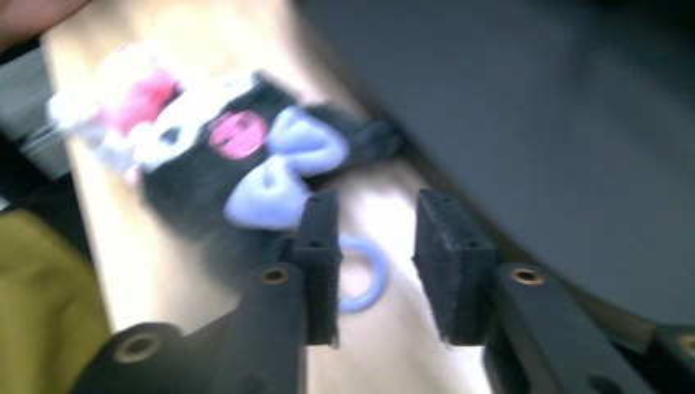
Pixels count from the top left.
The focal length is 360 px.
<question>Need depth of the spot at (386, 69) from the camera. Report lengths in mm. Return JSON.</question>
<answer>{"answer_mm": 189}</answer>
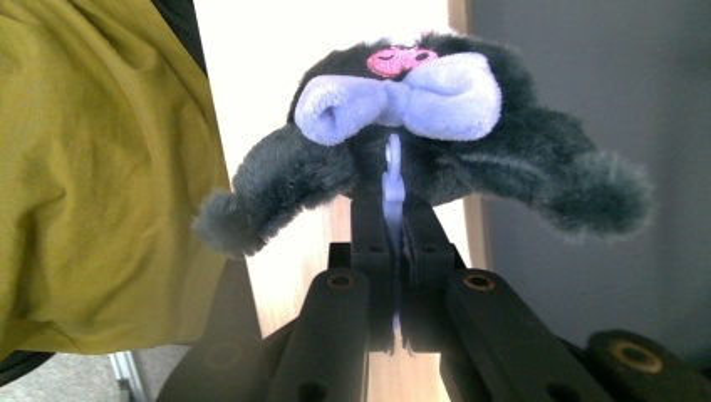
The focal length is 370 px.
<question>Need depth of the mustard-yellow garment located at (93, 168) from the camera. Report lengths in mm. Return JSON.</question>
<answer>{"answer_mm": 253}</answer>
